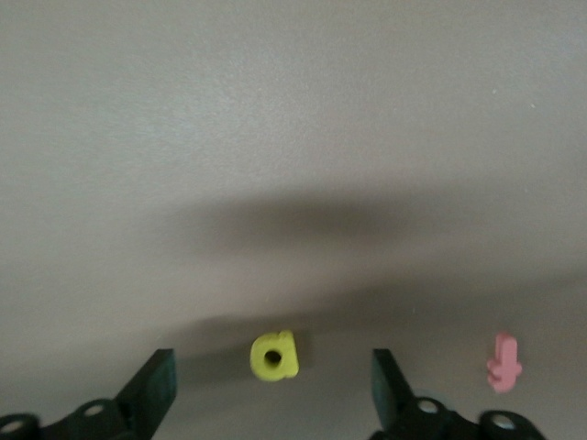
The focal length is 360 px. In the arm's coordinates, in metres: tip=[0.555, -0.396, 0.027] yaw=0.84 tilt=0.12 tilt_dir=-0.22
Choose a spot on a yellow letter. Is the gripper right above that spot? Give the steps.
Yellow letter: at (272, 354)
Where the gripper would land: (274, 324)
Gap right in the picture ≈ -0.002 m
Gap up in the picture ≈ -0.018 m
Picture right, in the arm's axes = (cos(yaw), sin(yaw)) = (cos(0.84), sin(0.84)) = (0.667, 0.745)
Picture up, in the arm's axes = (-sin(yaw), cos(yaw)) = (-0.745, 0.667)
Move = gap right × picture right + gap up × picture up = -0.002 × (0.667, 0.745) + (-0.018) × (-0.745, 0.667) = (0.012, -0.013) m
Goal = tip + move = (0.555, -0.396) + (0.012, -0.013) = (0.567, -0.409) m
Length of the move = √(0.012² + (-0.013)²) = 0.018 m
Lined up (within 0.02 m)? 0.018 < 0.02, so yes
